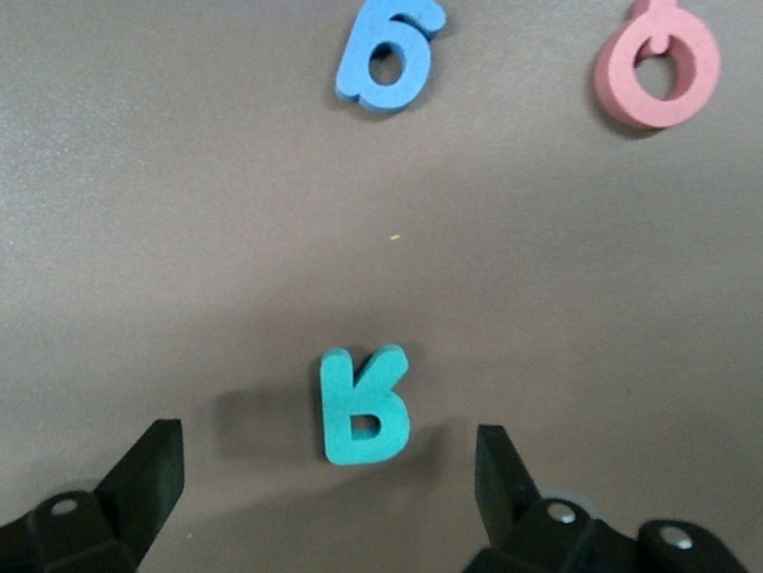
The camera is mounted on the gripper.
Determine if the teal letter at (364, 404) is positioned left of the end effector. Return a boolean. False
